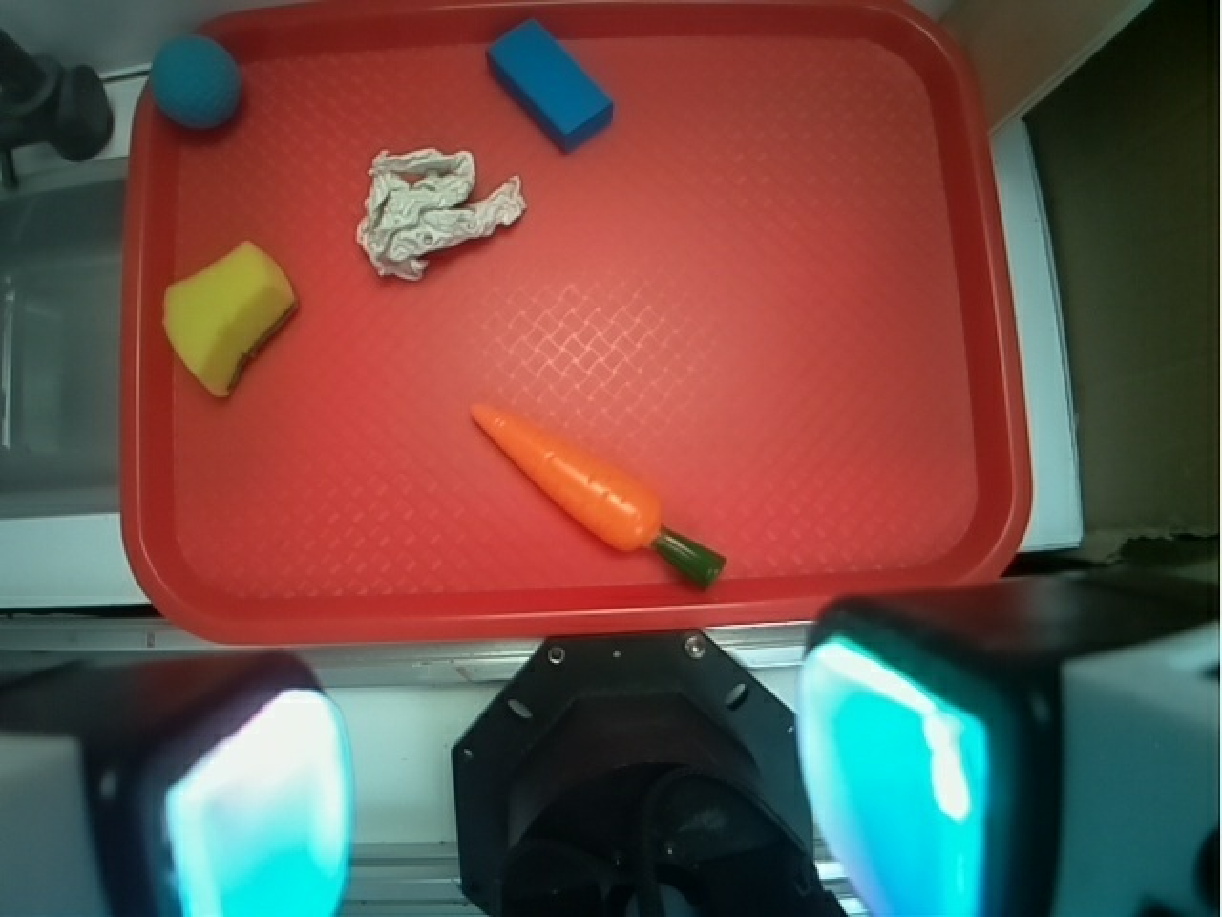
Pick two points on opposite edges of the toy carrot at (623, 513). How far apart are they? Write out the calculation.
Real span ≈ 13.2 cm
Opposite edges: (474, 407), (716, 580)
Span in the image = √((716 - 474)² + (580 - 407)²) = 297 px
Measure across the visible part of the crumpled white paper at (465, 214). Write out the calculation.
Real span ≈ 6.8 cm
Opposite edges: (365, 214), (520, 214)
Span in the image = 520 - 365 = 155 px
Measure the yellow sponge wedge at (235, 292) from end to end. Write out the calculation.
Real span ≈ 5.8 cm
Opposite edges: (182, 362), (264, 254)
Span in the image = √((264 - 182)² + (362 - 254)²) = 136 px
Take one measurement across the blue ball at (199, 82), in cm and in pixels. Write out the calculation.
Real span ≈ 4.1 cm
Opposite edges: (149, 82), (241, 82)
Span in the image = 241 - 149 = 92 px
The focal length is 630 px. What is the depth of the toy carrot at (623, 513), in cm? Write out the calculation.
Distance = focal length × real span / span in the image = 630 × 13.2 / 297 = 28.0 cm
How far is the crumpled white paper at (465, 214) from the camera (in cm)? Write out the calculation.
Distance = focal length × real span / span in the image = 630 × 6.8 / 155 = 27.6 cm
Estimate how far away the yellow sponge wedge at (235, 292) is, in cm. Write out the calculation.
Distance = focal length × real span / span in the image = 630 × 5.8 / 136 = 26.9 cm
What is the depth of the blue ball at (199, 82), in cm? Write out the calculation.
Distance = focal length × real span / span in the image = 630 × 4.1 / 92 = 28.1 cm
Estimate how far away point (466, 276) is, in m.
0.294
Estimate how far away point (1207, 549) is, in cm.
23.3
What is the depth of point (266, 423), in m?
0.288
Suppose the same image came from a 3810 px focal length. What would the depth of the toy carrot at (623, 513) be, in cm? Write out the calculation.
Distance = focal length × real span / span in the image = 3810 × 13.2 / 297 = 169.3 cm
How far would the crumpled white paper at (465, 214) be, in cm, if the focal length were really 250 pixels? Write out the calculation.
Distance = focal length × real span / span in the image = 250 × 6.8 / 155 = 11.0 cm
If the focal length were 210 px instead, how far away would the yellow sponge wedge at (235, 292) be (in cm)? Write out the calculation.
Distance = focal length × real span / span in the image = 210 × 5.8 / 136 = 9.0 cm
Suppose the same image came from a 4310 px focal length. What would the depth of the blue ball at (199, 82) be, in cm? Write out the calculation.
Distance = focal length × real span / span in the image = 4310 × 4.1 / 92 = 192.1 cm
